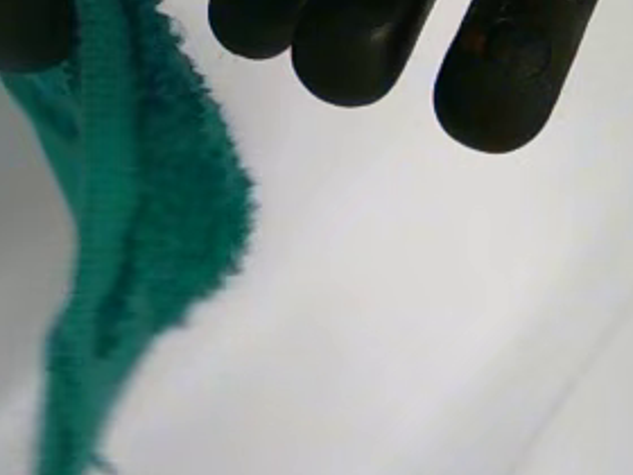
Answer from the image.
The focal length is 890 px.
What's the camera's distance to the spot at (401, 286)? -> 0.334 m
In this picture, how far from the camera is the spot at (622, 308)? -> 0.434 m
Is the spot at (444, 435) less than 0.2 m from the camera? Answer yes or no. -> no
